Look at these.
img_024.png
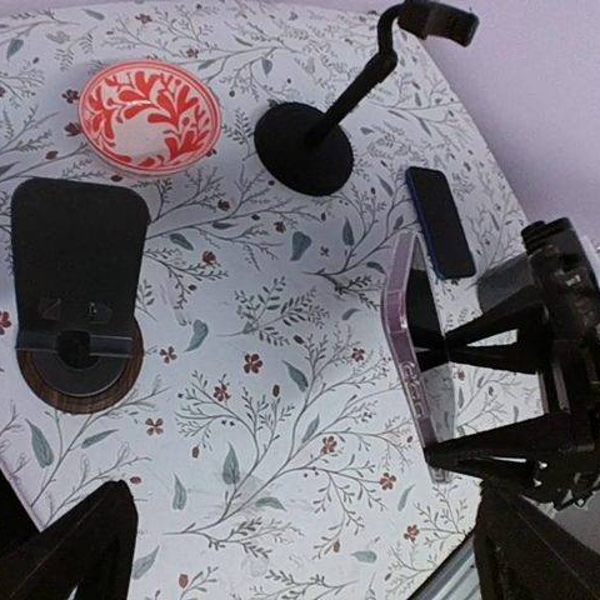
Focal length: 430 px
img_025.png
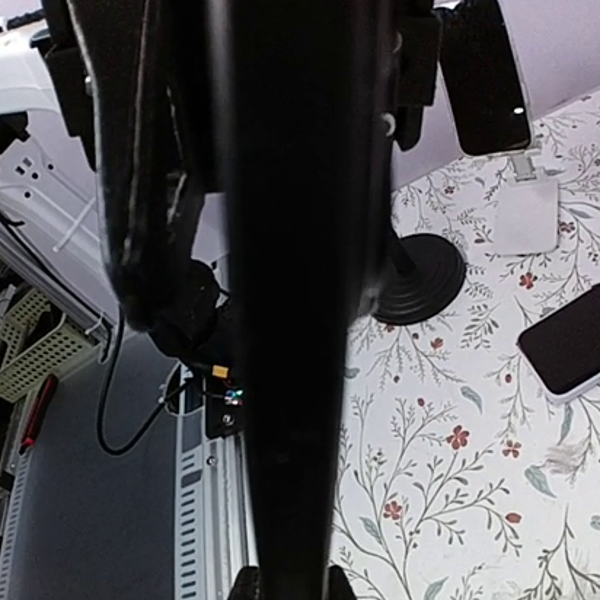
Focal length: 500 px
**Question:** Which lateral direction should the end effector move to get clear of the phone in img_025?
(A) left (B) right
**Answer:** (A)

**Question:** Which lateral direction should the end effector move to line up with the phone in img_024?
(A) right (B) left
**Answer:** (A)

